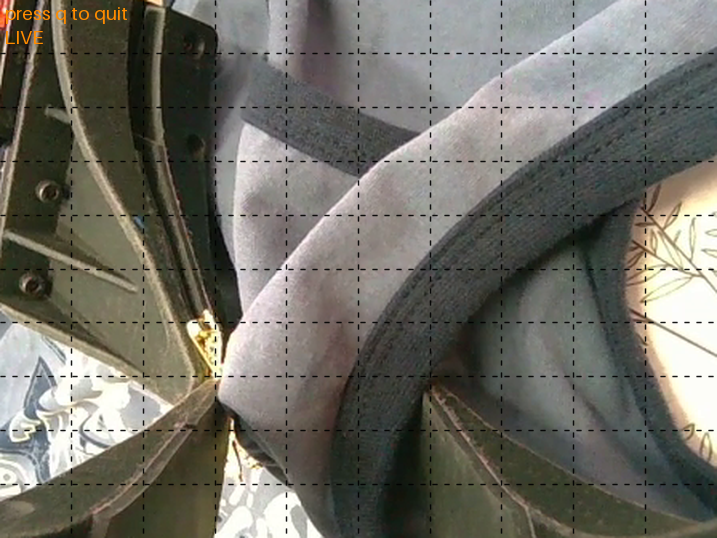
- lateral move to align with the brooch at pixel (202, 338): left: 3 cm
